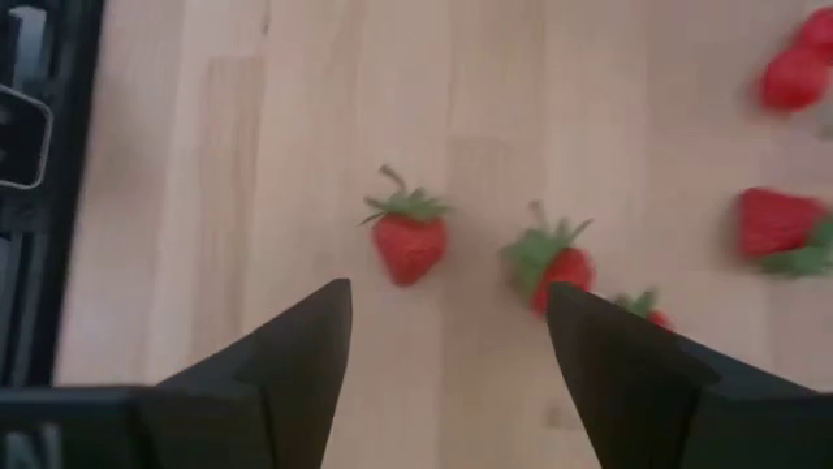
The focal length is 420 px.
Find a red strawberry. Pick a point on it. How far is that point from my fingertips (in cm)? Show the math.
Where the fingertips would meet: pixel (455, 305), depth ≈ 10.9 cm
Red strawberry: pixel (797, 77), depth ≈ 17.9 cm
Ahead = object depth - fingertip depth = 17.9 - 10.9 = 7.0 cm
Right of the fingertips ≈ 15.3 cm
Down from the fingertips ≈ -8.5 cm
Straight-line distance = sqrt(ahead^2 + right^2 + down^2) = sqrt(7.0^2 + 15.3^2 + (-8.5)^2) = 18.9 cm
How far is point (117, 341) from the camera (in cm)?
20.7
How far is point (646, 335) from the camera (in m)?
0.073
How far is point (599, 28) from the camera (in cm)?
20.6
